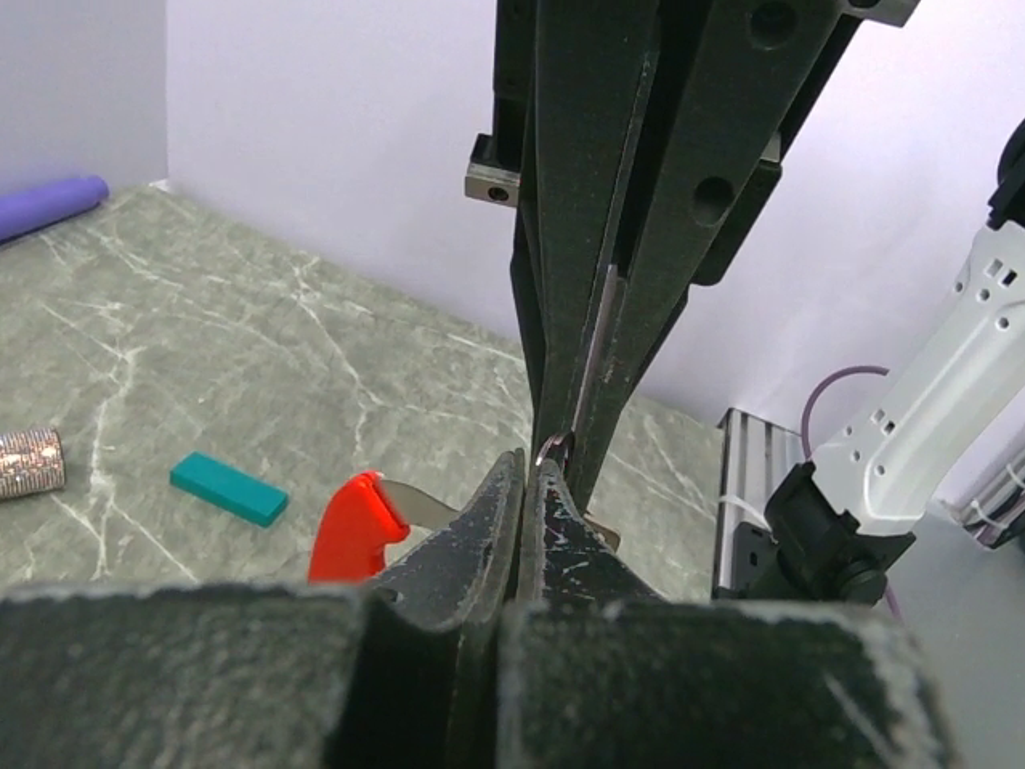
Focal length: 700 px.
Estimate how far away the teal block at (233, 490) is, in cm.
49.1
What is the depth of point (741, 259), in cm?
69.4
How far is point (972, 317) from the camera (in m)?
0.371
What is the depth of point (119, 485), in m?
0.460
